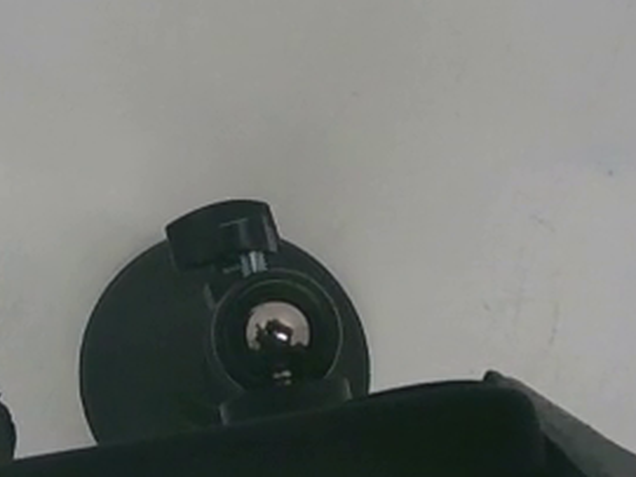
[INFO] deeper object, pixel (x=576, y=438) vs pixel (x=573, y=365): Pixel (x=573, y=365)
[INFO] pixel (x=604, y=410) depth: 38 centimetres
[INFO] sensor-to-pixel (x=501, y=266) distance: 38 centimetres
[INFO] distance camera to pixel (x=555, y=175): 39 centimetres
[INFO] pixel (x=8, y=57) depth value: 38 centimetres
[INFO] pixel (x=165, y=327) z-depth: 35 centimetres
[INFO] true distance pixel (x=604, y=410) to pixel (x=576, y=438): 28 centimetres
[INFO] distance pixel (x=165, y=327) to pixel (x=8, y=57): 13 centimetres
